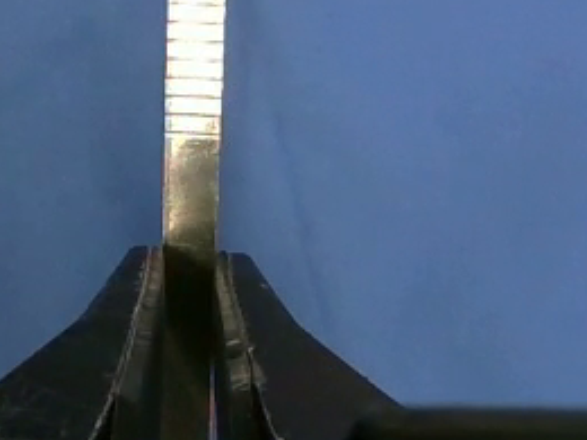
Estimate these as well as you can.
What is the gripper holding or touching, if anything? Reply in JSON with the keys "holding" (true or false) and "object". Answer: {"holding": true, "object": "flat metal strip with ridges"}
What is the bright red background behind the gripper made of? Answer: The background is blue, not red; its material is unclear.
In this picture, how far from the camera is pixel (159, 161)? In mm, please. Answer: 162 millimeters.
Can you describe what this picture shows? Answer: A narrow, shiny metal strip with ridges across its upper part sits between two dark gripper fingers, in front of a plain blue background.
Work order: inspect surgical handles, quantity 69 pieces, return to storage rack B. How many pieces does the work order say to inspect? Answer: 69 pieces
